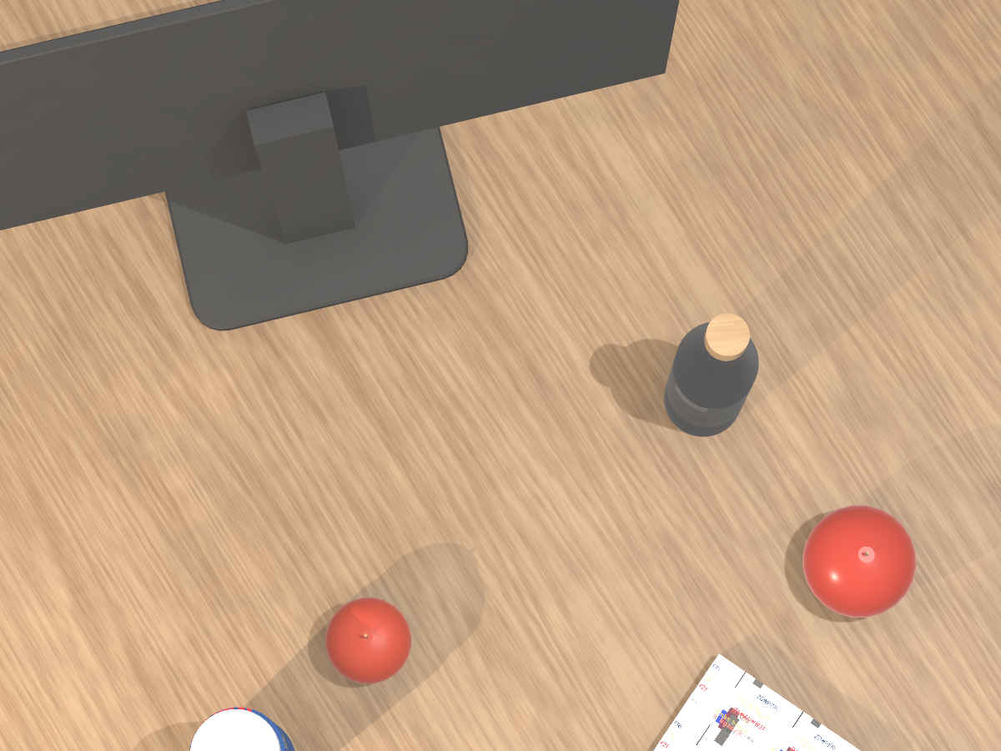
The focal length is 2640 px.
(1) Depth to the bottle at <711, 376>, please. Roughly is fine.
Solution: The range from the camera to the bottle at <711, 376> is 1.9m.
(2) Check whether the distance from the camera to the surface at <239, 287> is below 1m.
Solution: no
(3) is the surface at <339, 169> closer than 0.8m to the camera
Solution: no
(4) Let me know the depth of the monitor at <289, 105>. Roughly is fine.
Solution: The depth at the monitor at <289, 105> is 1.8m.
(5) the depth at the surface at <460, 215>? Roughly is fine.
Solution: The estimated depth of the surface at <460, 215> from the camera is 2.1m.
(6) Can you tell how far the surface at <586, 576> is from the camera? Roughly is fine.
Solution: The depth at the surface at <586, 576> is 2.0m.
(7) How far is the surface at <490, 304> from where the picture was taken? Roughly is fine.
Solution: The estimated depth of the surface at <490, 304> from the camera is 2.0m.
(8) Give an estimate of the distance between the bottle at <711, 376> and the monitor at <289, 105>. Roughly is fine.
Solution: The bottle at <711, 376> and the monitor at <289, 105> are 0.4m apart.
